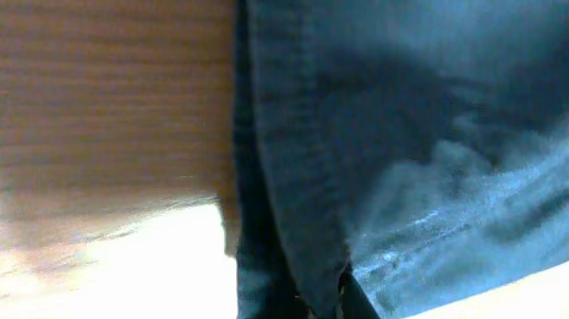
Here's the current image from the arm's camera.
What's the depth to point (442, 119)? -> Around 12.0 cm.
Which is further off, point (381, 298) or point (249, 176)? -> It's point (381, 298).
What's the distance to point (304, 78) from the camera position? -> Around 10.7 cm.
Given point (65, 139) and point (340, 226), return the one closer to the camera. -> Should be point (65, 139).
Could you check if point (564, 175) is closer to the camera than 9 cm? -> no
I need the actual distance from point (564, 175) to point (304, 78), not the on-screen one. -> ~11.2 cm
